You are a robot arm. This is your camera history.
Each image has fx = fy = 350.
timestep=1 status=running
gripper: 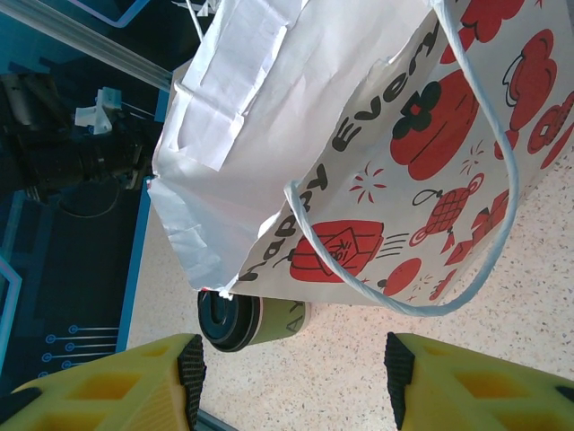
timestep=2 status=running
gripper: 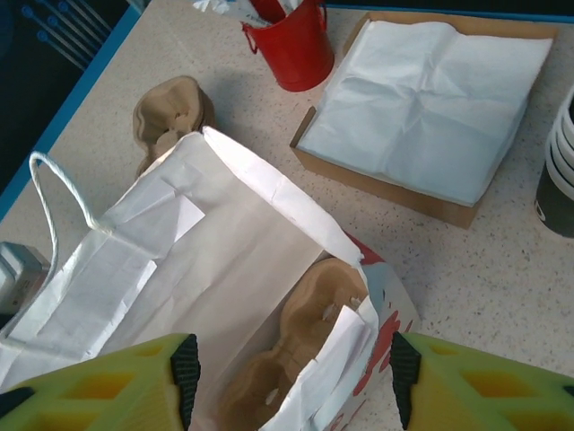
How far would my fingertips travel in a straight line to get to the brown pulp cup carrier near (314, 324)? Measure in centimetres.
28.5 cm
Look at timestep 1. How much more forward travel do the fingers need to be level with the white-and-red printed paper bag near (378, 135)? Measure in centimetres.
9.7 cm
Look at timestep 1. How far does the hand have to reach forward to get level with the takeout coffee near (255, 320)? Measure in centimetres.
20.5 cm
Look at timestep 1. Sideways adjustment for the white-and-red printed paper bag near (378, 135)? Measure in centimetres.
Right by 4.0 cm
